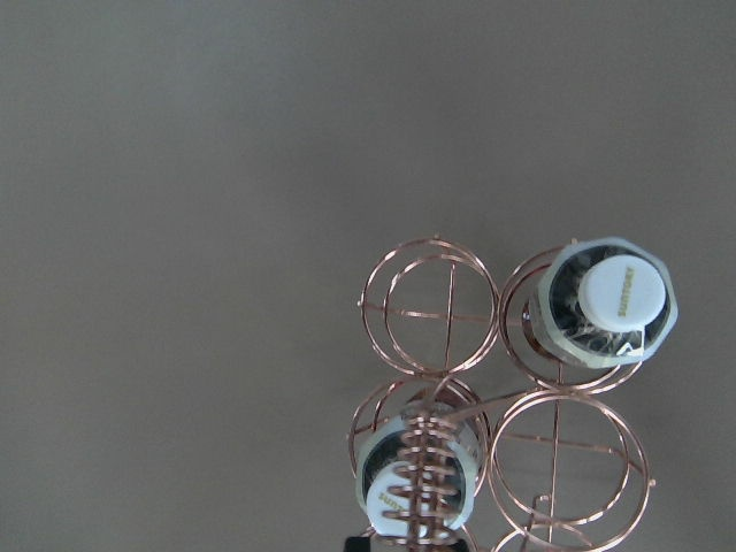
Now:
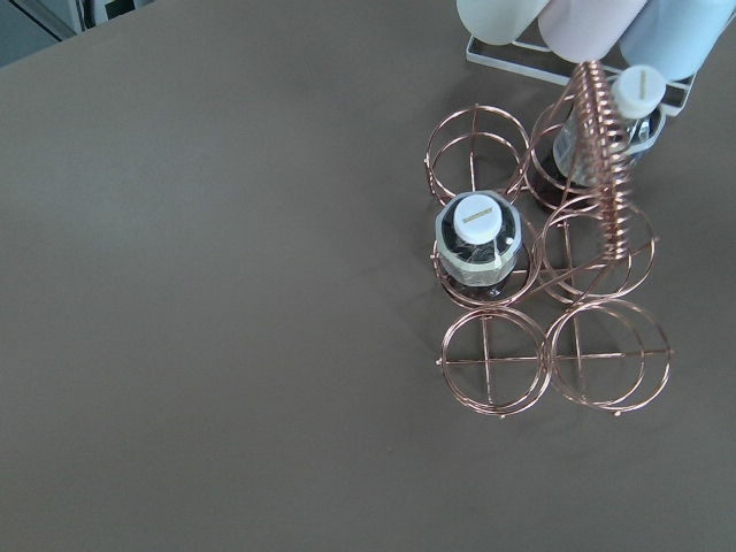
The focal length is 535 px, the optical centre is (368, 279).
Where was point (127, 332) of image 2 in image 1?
out of view
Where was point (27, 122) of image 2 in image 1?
out of view
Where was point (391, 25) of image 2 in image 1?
out of view
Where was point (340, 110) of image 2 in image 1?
out of view
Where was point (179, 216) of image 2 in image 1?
out of view
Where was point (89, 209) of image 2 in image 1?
out of view
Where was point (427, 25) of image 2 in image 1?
out of view
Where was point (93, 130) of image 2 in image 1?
out of view
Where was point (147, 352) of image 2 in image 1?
out of view
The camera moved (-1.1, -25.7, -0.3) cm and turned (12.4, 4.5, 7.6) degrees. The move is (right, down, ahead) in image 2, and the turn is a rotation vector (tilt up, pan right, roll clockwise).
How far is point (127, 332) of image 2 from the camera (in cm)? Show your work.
Match in image 1: out of view, so can't triangulate
Depth by eye ≈ 61.2 cm
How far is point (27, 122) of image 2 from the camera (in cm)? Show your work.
Match in image 1: out of view, so can't triangulate
Depth by eye ≈ 69.5 cm
